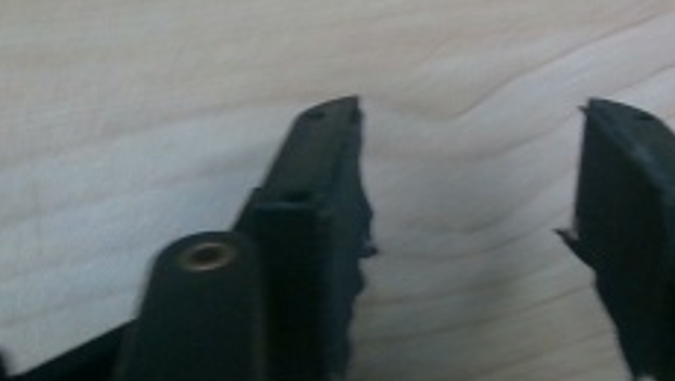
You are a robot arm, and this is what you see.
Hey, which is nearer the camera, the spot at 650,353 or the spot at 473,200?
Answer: the spot at 650,353
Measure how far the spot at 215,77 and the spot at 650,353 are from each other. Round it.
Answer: 10 cm
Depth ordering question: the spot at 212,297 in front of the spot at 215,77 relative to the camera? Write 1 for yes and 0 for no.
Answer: 1
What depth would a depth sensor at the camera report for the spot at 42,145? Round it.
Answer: 13 cm
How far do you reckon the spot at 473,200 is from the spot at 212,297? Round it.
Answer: 7 cm
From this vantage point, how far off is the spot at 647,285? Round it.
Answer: 8 cm
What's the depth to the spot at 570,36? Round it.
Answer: 14 cm
